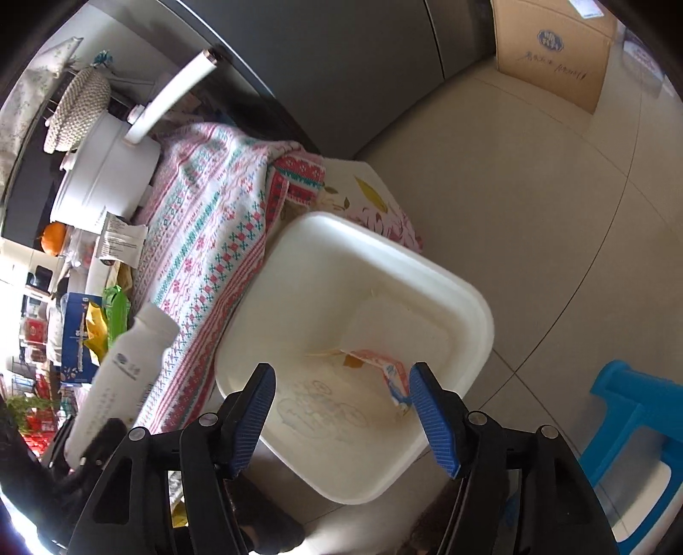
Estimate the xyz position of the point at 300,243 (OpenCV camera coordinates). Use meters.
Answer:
(-0.046, -0.062, 0.281)

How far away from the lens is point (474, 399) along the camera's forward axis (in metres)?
0.391

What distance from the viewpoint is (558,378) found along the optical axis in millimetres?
336

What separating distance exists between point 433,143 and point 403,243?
13.52 inches

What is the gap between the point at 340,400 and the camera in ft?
1.300

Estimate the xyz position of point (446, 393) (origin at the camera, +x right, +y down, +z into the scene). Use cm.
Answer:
(3.9, 3.5, 8.9)

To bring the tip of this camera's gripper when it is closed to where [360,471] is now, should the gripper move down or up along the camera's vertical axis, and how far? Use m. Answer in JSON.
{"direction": "down", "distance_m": 0.141}

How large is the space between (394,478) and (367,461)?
8.6cm

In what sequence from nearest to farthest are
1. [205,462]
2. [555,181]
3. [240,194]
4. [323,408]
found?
1. [205,462]
2. [240,194]
3. [323,408]
4. [555,181]

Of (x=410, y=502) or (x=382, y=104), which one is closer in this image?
(x=410, y=502)

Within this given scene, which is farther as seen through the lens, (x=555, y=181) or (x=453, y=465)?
(x=555, y=181)

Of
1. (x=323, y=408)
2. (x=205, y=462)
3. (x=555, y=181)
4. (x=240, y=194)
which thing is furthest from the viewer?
(x=555, y=181)

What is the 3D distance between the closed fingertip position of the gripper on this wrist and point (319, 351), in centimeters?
30.8

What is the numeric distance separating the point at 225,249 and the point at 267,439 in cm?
18.6

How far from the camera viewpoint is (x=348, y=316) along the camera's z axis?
1.387 ft

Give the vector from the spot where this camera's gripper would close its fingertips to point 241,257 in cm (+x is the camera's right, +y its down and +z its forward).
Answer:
(-9.2, -7.5, 9.3)

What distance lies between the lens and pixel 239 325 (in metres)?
0.272

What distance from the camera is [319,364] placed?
1.425 feet

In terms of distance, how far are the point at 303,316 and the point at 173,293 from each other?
17.6 cm

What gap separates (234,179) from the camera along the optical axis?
213 millimetres

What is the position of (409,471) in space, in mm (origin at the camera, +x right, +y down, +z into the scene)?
(125, 321, 408)

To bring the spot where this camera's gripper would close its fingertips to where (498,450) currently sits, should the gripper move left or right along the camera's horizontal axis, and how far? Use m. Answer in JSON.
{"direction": "right", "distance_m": 0.044}

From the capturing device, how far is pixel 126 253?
0.305 m

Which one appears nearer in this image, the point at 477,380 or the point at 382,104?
the point at 477,380

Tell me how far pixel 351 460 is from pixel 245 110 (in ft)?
2.457

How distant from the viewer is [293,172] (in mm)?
229

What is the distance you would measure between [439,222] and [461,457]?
1.564 ft
